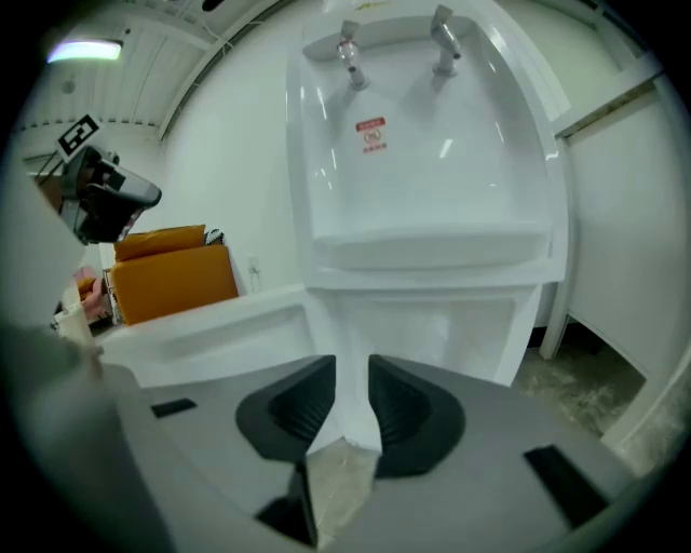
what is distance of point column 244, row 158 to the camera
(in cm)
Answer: The depth is 68.1cm.
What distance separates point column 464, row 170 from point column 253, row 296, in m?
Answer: approx 0.280m
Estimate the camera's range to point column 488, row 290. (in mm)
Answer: Close to 129mm.
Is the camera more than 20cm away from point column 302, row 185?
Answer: No
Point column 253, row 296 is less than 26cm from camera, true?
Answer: Yes
